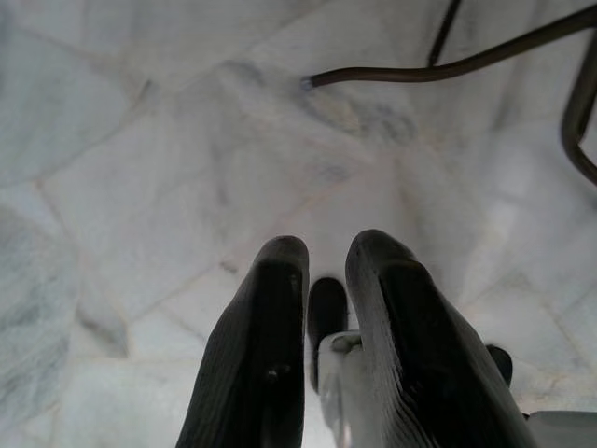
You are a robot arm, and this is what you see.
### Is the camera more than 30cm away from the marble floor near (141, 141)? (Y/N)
Y

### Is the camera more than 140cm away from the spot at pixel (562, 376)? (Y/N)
N

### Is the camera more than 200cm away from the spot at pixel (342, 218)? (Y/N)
N

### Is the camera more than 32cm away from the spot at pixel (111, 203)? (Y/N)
Y

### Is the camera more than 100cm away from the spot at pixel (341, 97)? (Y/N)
N

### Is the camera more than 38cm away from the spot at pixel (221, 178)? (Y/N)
Y

